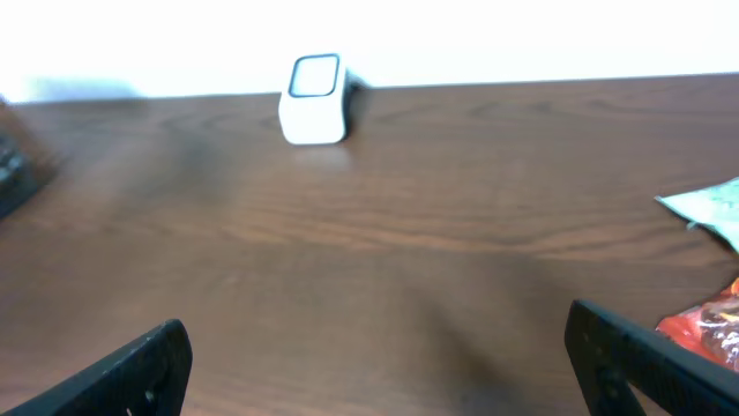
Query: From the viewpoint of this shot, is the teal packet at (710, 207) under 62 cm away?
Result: Yep.
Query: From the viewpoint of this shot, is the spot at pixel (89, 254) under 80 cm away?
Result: Yep.
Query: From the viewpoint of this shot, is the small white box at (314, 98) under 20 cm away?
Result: Nope.
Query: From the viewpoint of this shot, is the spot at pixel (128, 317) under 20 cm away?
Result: Nope.
